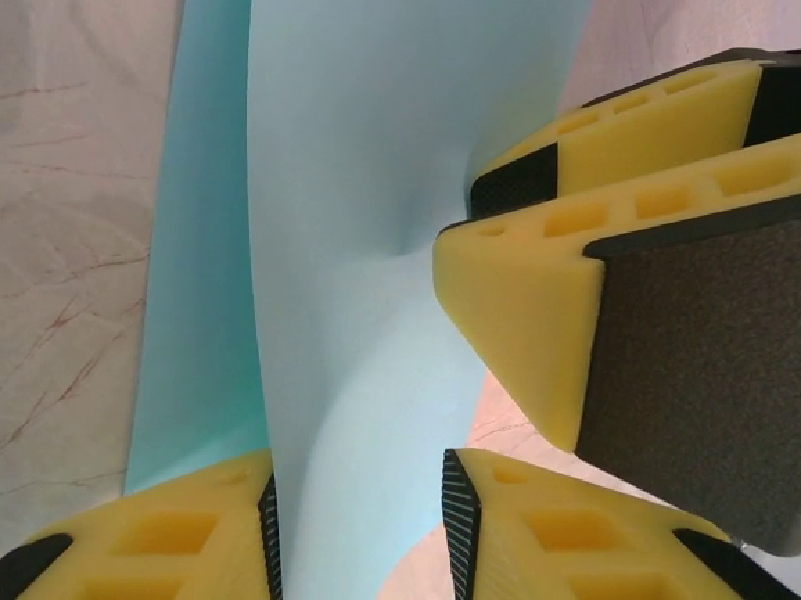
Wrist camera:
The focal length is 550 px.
Please tell me if, in the camera image, the end effector must shift up or down to be aimed at the sheet seen at column 373, row 143.
=> up
How far should I advance the hand so its fingertips are level with the sheet seen at column 373, row 143? Report lengths in inches.
=> about 1.3 in
